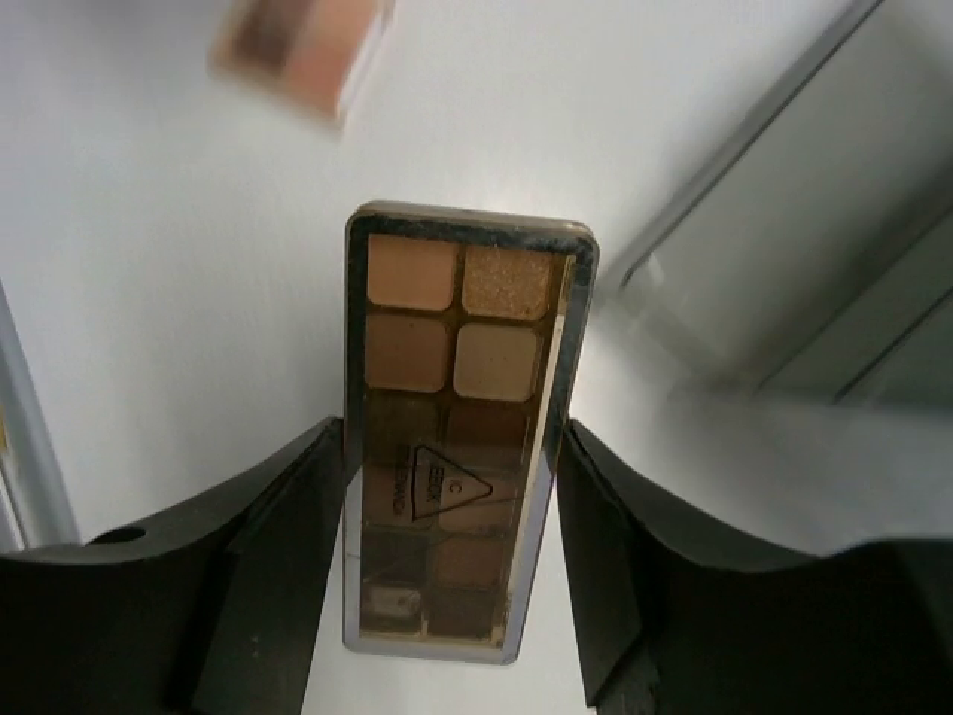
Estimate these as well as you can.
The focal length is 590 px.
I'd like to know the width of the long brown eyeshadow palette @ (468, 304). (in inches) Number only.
1.9

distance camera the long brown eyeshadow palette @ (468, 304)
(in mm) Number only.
121

